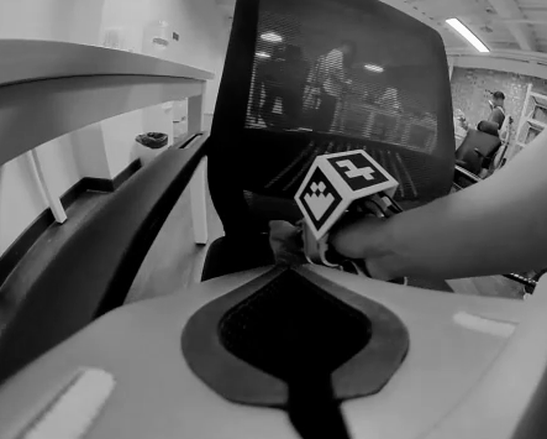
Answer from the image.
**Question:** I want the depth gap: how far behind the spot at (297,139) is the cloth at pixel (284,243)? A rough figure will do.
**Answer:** Close to 72 millimetres.

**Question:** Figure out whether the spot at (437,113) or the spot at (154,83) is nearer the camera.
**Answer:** The spot at (154,83) is the nearer one.

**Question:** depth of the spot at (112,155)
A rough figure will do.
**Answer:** Maybe 982 millimetres.

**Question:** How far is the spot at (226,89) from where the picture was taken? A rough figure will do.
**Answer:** Roughly 213 millimetres from the viewpoint.

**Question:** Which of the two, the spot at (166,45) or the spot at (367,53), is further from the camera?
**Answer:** The spot at (166,45).

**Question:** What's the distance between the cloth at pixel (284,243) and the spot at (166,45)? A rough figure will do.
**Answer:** It's about 2138 millimetres.

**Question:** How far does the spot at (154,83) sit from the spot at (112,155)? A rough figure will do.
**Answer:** Around 1199 millimetres, point to point.

